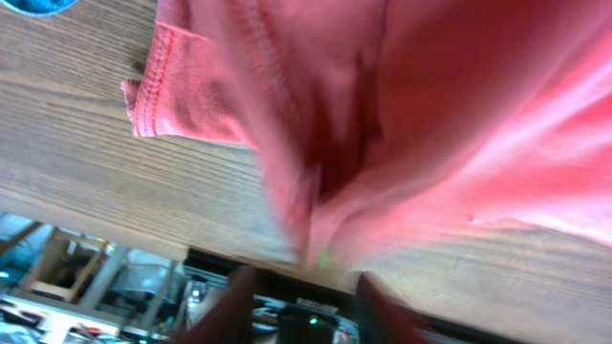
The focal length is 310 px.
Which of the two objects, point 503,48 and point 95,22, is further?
point 95,22

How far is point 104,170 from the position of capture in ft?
0.802

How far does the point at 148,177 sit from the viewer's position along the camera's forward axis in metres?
0.239

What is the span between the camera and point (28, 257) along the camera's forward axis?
67.44 inches

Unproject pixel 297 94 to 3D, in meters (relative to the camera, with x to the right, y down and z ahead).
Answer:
(-0.004, -0.036, 0.141)

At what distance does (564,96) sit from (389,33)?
0.071m

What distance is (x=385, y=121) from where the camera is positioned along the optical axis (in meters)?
0.142

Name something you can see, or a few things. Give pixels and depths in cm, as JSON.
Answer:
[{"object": "shirt", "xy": [430, 115], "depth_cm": 13.3}]

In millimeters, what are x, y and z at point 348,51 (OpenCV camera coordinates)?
(16, -48, 123)

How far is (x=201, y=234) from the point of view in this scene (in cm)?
30.5

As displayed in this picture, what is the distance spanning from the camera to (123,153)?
22.0cm

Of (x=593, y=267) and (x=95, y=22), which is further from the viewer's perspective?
(x=593, y=267)

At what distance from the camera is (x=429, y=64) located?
0.120 m

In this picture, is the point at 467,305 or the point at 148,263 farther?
the point at 148,263

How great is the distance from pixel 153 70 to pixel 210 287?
297 mm

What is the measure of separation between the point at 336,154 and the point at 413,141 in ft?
0.128

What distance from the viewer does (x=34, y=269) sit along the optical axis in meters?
1.705

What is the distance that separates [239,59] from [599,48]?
0.416 feet
